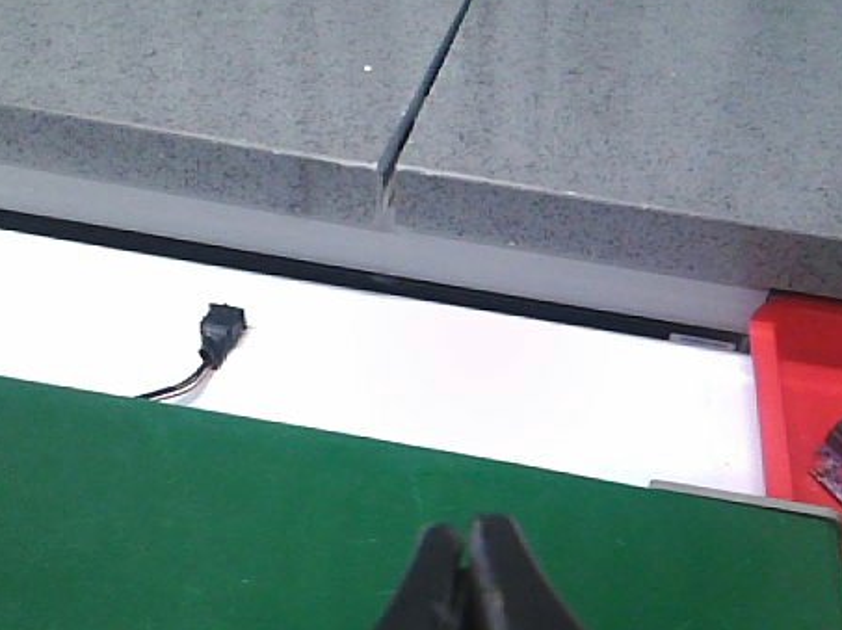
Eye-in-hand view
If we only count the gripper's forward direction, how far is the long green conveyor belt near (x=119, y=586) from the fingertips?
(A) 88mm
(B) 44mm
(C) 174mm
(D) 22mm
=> (C)
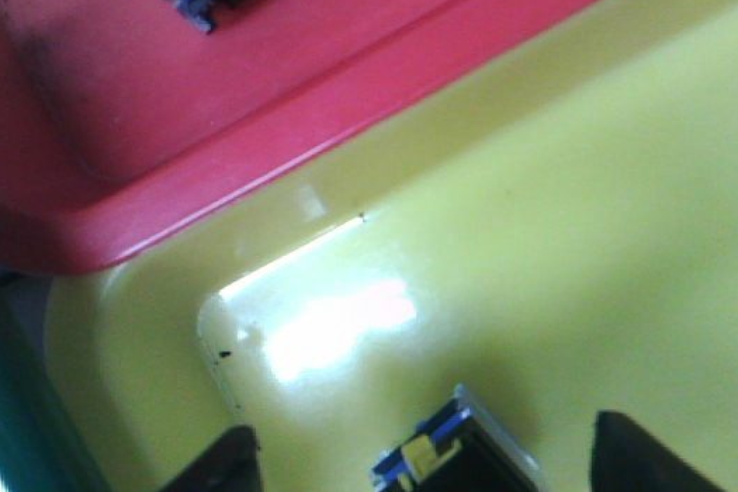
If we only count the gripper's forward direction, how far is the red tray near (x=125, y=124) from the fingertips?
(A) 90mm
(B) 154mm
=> (A)
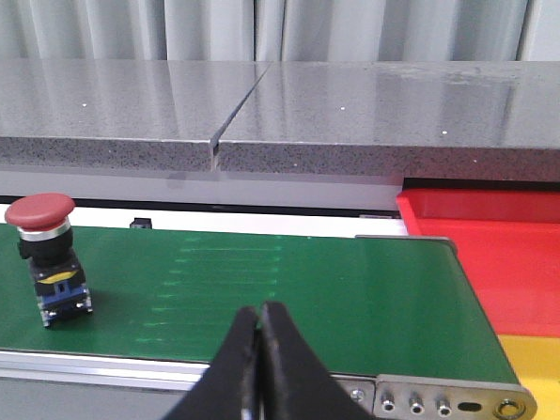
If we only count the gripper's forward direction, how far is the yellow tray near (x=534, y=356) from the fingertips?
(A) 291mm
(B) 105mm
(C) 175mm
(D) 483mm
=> (C)
